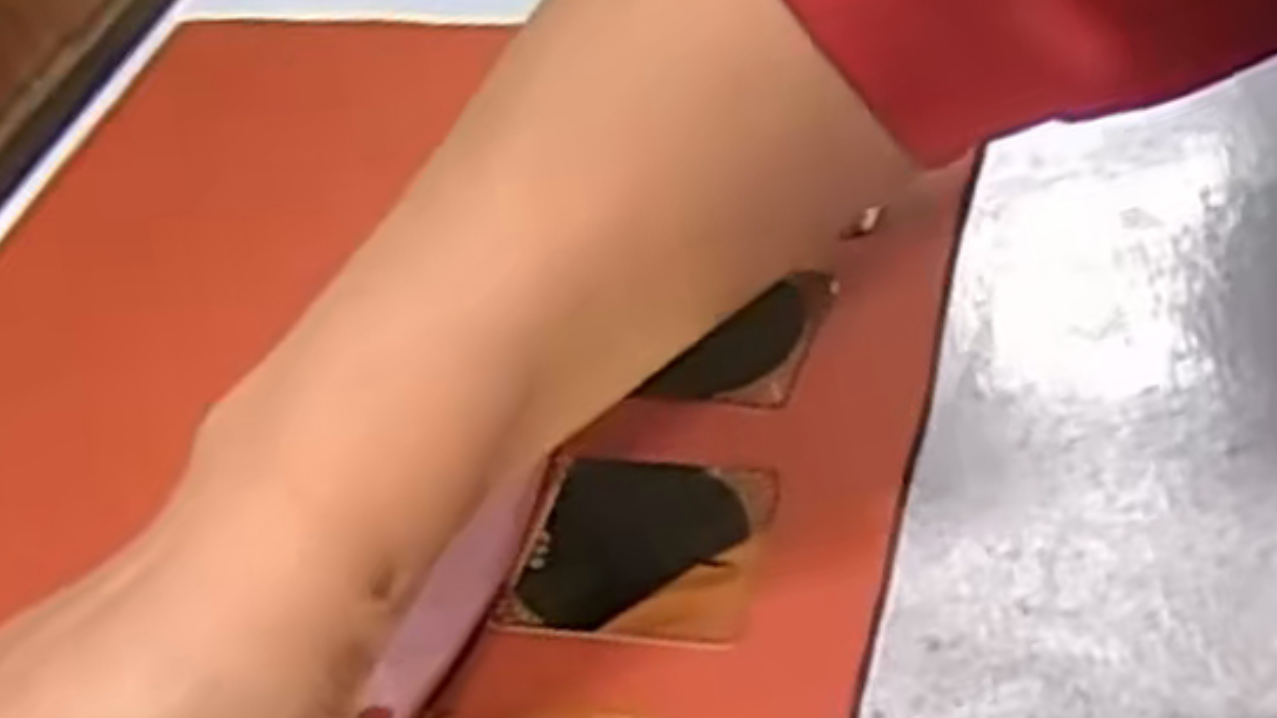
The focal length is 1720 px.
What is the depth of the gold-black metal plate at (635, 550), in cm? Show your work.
Endpoints: (496, 623), (770, 475)
Actual size ≈ 6.6 cm
Apparent size = sqrt((770 - 496)^2 + (623 - 475)^2) = 311 px
Distance from the camera = focal length * actual size / apparent size = 1720 * 6.6 / 311 = 36.5 cm
